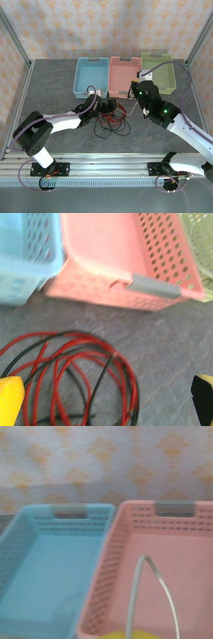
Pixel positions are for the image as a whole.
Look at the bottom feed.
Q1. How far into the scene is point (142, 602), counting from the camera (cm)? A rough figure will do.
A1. 46

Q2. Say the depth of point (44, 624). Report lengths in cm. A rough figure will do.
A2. 47

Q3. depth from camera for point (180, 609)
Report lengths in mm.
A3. 432

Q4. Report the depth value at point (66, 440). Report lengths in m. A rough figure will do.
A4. 0.56

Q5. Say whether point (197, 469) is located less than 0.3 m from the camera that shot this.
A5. no

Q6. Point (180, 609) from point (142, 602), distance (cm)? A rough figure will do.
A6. 7

